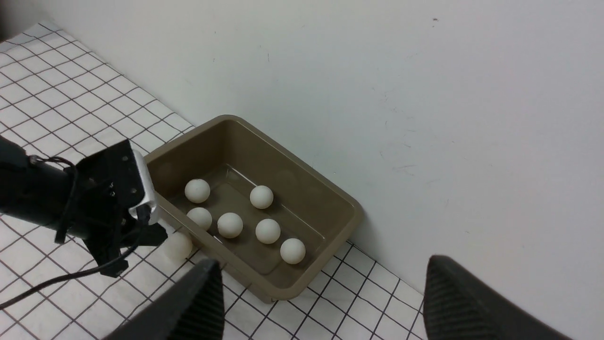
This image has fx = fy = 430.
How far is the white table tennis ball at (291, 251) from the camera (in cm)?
65.4
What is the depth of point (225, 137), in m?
0.75
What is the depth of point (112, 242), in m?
0.41
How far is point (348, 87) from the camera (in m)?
0.59
